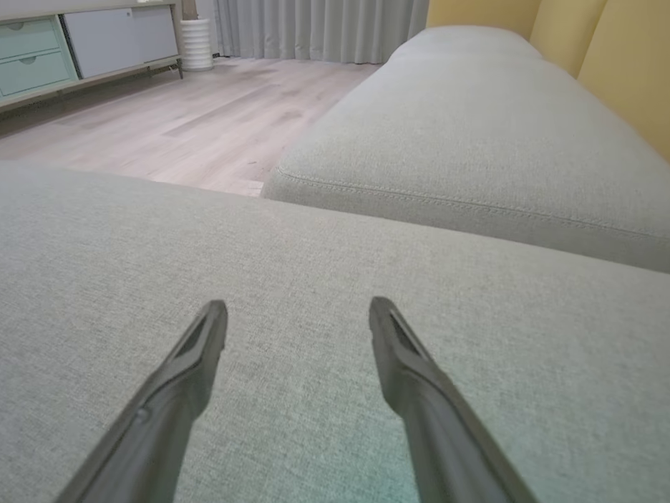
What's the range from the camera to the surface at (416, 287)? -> It's about 217 millimetres away.
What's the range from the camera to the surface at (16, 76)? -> It's about 1572 millimetres away.
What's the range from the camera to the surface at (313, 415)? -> It's about 138 millimetres away.
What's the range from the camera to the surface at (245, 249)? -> It's about 239 millimetres away.
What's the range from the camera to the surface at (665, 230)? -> It's about 393 millimetres away.
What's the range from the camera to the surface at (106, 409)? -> It's about 132 millimetres away.
